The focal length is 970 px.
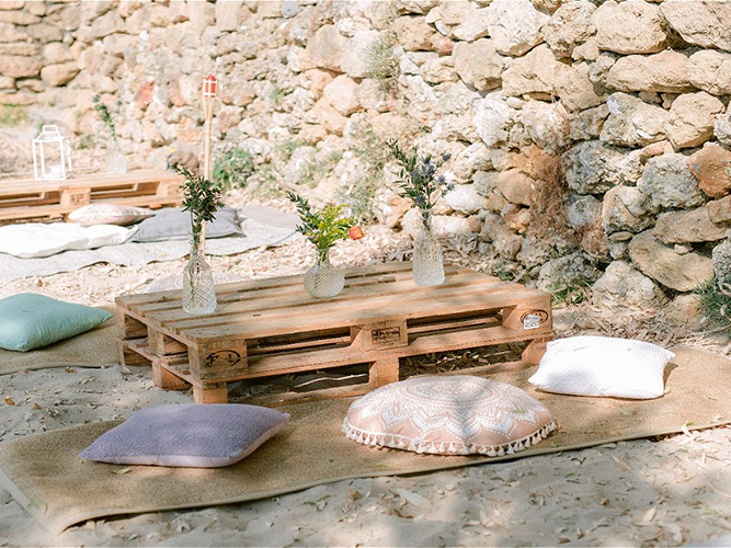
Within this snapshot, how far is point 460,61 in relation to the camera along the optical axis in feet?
19.0

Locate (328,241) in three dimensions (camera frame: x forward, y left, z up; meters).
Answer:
(3.84, 0.15, 0.13)

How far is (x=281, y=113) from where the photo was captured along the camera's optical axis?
7.84 meters

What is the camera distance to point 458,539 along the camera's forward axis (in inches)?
100.0

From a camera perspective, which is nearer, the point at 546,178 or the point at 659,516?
the point at 659,516

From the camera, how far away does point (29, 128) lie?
35.1 ft

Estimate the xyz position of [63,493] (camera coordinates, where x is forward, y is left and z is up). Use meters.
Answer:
(2.81, 0.88, -0.64)

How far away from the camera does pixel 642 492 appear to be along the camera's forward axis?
2.83 meters

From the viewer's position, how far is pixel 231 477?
2947 millimetres

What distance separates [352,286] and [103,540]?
70.7 inches

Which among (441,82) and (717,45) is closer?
(717,45)

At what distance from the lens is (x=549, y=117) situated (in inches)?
202

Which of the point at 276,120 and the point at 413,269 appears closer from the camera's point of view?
the point at 413,269

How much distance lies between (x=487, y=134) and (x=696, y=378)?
2.24 meters

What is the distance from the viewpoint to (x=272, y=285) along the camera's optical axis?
4149 mm

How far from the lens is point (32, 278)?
5725mm

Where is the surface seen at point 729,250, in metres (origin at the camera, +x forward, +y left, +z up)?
(4.23, -1.57, 0.10)

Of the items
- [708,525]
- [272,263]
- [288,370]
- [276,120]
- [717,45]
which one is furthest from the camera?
[276,120]

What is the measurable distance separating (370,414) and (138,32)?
24.2ft

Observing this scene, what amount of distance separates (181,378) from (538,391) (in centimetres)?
139

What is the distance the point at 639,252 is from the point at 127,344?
2.44 m

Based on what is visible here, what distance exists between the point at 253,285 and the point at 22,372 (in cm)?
103

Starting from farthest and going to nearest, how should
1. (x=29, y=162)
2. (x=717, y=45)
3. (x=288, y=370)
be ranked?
(x=29, y=162) → (x=717, y=45) → (x=288, y=370)
